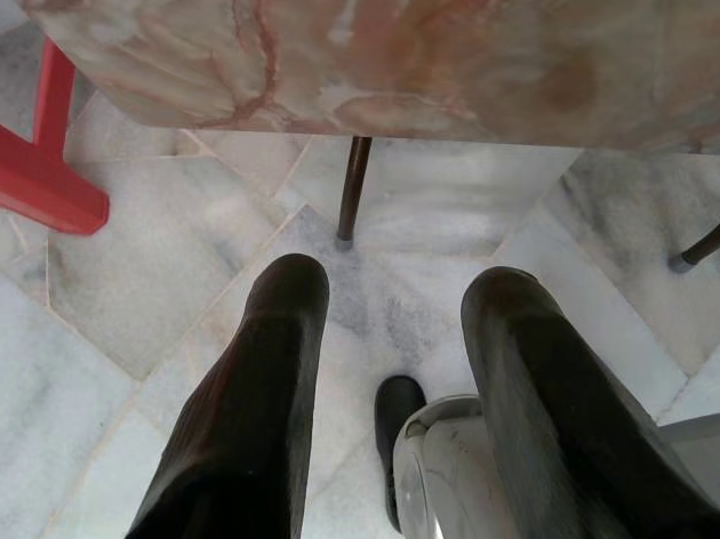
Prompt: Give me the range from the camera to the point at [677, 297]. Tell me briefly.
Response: Measured from the camera, the point at [677, 297] is 26.3 in away.

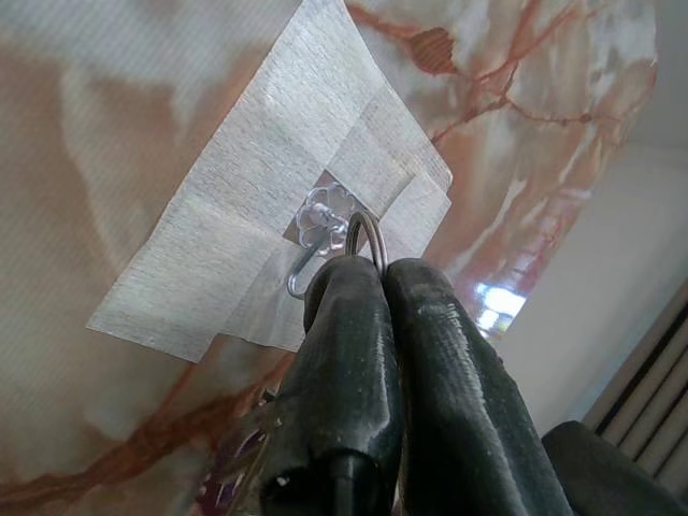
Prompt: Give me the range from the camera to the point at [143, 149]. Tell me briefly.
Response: Measured from the camera, the point at [143, 149] is 3.8 in away.

